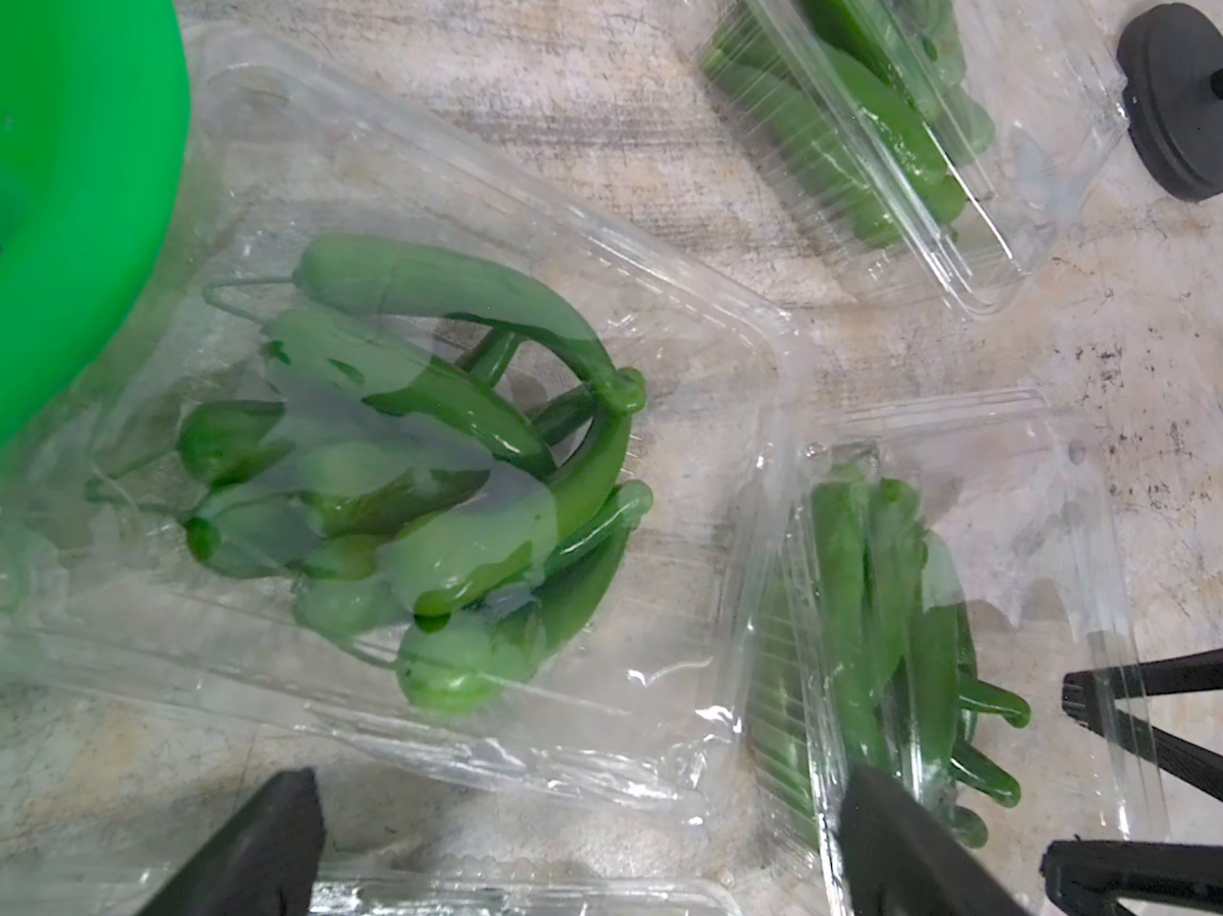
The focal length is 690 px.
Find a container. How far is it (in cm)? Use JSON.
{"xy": [74, 589], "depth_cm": 17.3}
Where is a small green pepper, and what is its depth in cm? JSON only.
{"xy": [332, 348], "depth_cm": 16.8}
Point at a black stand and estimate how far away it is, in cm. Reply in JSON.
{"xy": [1187, 86], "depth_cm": 39.6}
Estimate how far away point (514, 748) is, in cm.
21.3
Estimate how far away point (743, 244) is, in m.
0.27
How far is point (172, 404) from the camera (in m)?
0.19
